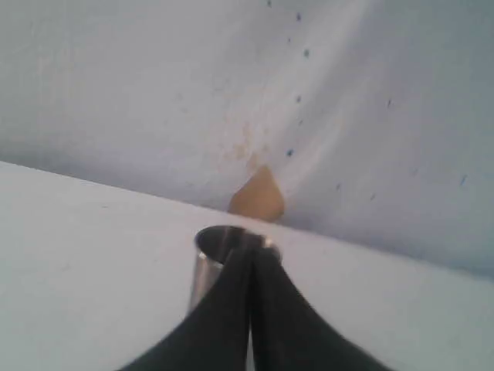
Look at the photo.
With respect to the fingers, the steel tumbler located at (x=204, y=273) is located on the left.
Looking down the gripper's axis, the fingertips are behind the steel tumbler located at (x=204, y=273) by 19.7 centimeters.
